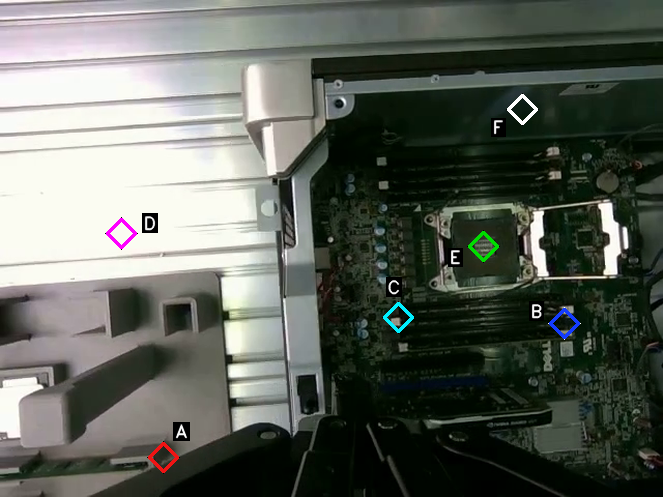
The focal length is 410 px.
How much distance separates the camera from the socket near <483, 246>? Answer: 35.8cm
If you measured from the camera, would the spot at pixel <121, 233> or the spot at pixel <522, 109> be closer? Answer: the spot at pixel <522, 109>
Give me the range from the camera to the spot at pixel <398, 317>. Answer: 34.0cm
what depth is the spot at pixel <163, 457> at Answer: 35.8cm
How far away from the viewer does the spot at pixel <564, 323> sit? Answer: 35.6cm
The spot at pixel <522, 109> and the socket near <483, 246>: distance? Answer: 12.2cm
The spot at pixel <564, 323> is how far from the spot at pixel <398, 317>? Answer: 14.9cm
